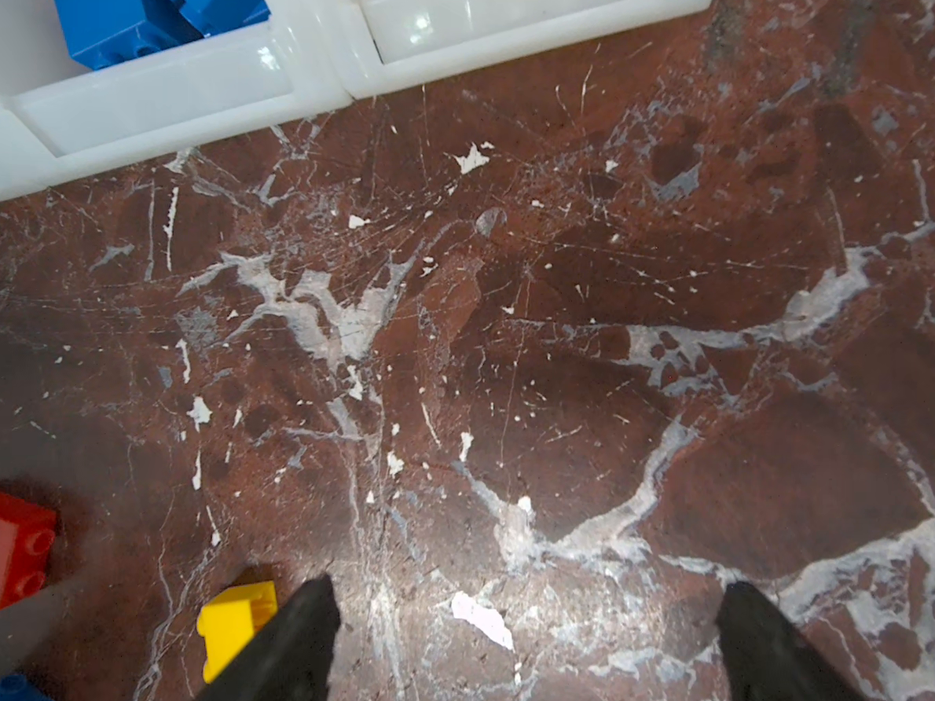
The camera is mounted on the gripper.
Which direction, left or right, do you sweep the small yellow plastic brick located at 233,617 to get it farther from the gripper, as the camera sees it?
A) right
B) left
B
If you cut the photo in half but wanted to keep the blue lego located at 118,17, which half would you keep, left or right?
A) right
B) left
B
